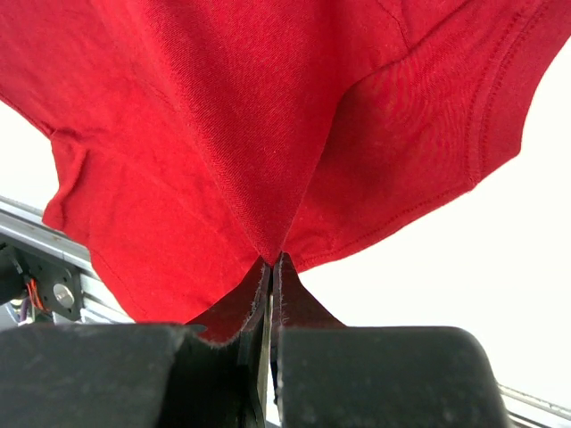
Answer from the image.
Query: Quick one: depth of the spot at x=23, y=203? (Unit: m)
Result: 0.360 meters, roughly.
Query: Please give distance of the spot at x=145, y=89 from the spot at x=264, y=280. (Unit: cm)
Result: That's roughly 19.9 centimeters.
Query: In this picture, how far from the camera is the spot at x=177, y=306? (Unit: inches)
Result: It's about 12.3 inches away.
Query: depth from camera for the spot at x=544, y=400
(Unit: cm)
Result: 21.2 centimeters.
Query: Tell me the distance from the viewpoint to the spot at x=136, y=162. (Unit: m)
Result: I'd estimate 0.275 meters.
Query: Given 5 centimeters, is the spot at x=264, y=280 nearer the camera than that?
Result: No.
